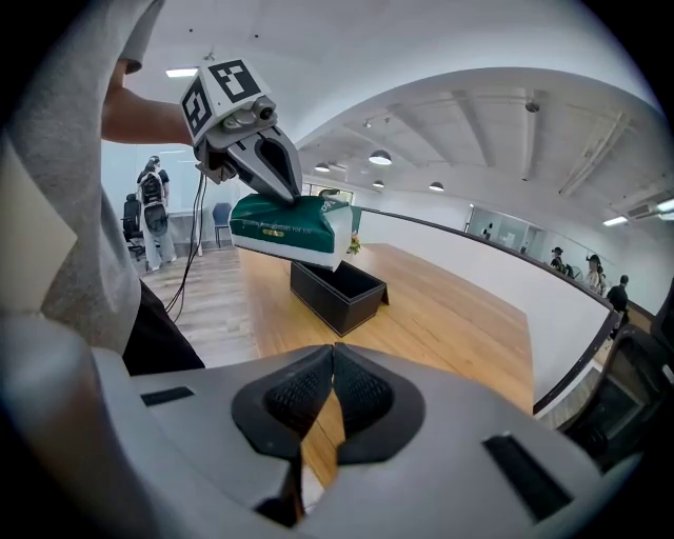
Input: does the open black box located at column 338, row 295 exceed 5 in in distance from the camera
True or false?
Output: True.
Input: camera to the spot at column 467, row 261 distance pls
Use a full sentence.
Output: The distance between the lens and the spot at column 467, row 261 is 29.7 in.
Input: camera distance: the pack located at column 291, row 227 less than the spot at column 369, row 135? True or false?
Output: True.
Input: How far off is the spot at column 228, row 198 from whoever took this picture? Use a full sentence.
Output: The spot at column 228, row 198 sits 114.9 in from the camera.
Input: So how far is the open black box located at column 338, row 295 from the spot at column 214, row 282? Use a full sentence.
Output: The real-world distance between the open black box located at column 338, row 295 and the spot at column 214, row 282 is approximately 79.9 in.
Input: How far off is the spot at column 369, row 135 from the pack located at column 291, row 227? Use a full sentence.
Output: From the pack located at column 291, row 227 to the spot at column 369, row 135 it is 212.4 in.
Input: Which of these two is further from the camera: the spot at column 214, row 282, the spot at column 379, row 133? Use a full sentence.
Output: From the camera's viewpoint, the farther of the spot at column 214, row 282 and the spot at column 379, row 133 is the spot at column 379, row 133.
Input: I'd like the distance from the camera to the spot at column 299, row 284. Use a full sentence.
Output: The distance from the camera to the spot at column 299, row 284 is 15.2 in.
